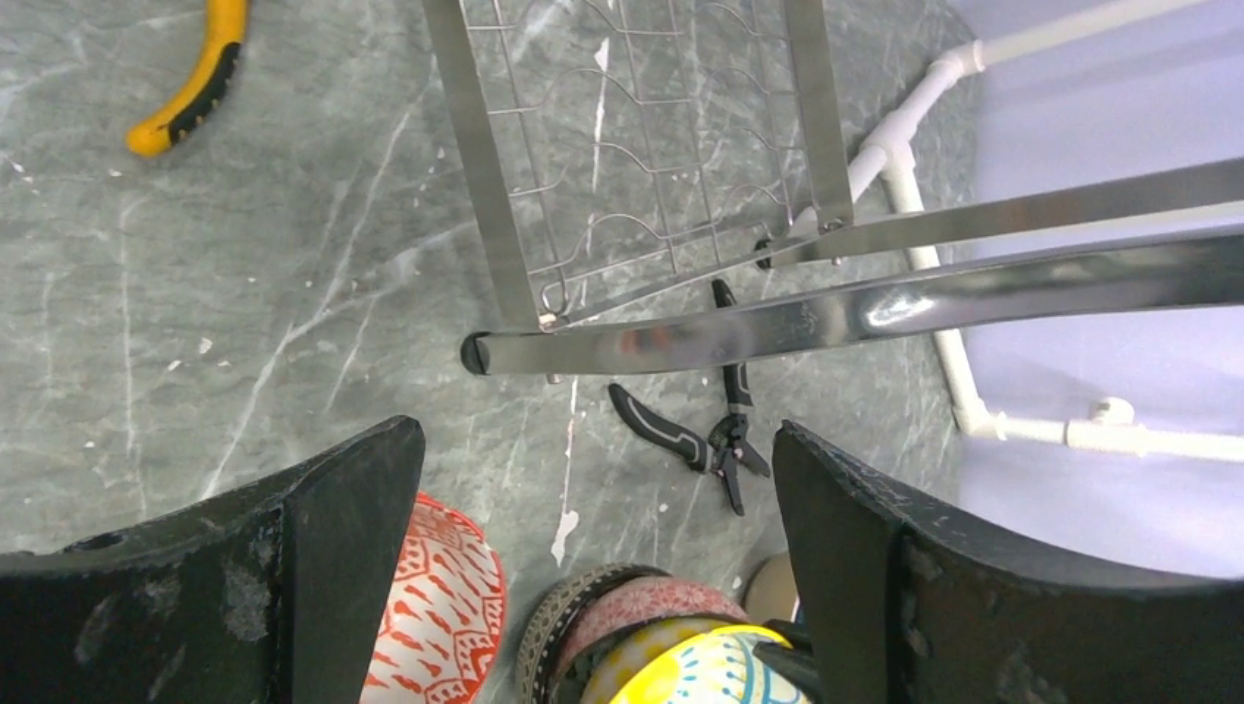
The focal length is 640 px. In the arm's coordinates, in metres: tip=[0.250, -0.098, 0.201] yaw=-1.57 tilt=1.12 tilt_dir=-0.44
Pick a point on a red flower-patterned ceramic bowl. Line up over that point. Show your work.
Red flower-patterned ceramic bowl: pixel (437, 638)
Where the gripper would land: (330, 409)
Gap right in the image ~ 0.026 m
Gap up in the image ~ -0.093 m
Image right, in the arm's axes = (cos(yaw), sin(yaw)) = (cos(-1.57), sin(-1.57)) = (0.001, -1.000)
Image up, in the arm's axes = (-sin(yaw), cos(yaw)) = (1.000, 0.001)
Move = gap right * image right + gap up * image up = 0.026 * (0.001, -1.000) + (-0.093) * (1.000, 0.001) = (-0.093, -0.026) m
Target = tip + move = (0.250, -0.098) + (-0.093, -0.026) = (0.157, -0.124) m
Length of the move = sqrt((-0.093)**2 + (-0.026)**2) = 0.097 m
Lined up to begin with (within 0.02 m)? 0.097 >= 0.02, so no
